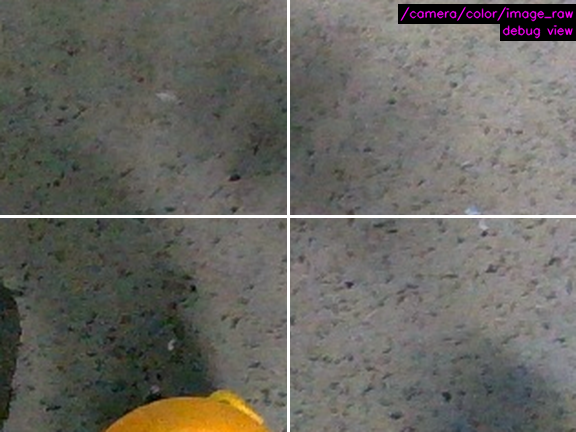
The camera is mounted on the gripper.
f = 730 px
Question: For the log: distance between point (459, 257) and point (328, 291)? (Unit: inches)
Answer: about 1.6 inches

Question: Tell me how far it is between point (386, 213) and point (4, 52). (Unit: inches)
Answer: about 4.7 inches

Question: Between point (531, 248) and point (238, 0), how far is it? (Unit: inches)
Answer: about 4.6 inches

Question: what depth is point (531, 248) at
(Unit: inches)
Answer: about 8.6 inches

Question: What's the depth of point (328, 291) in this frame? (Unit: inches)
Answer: about 7.9 inches

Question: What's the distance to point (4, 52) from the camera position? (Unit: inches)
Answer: about 8.0 inches

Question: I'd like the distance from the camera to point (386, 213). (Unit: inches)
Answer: about 8.4 inches

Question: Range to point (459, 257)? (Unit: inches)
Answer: about 8.4 inches

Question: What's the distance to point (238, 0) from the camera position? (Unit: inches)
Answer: about 8.9 inches

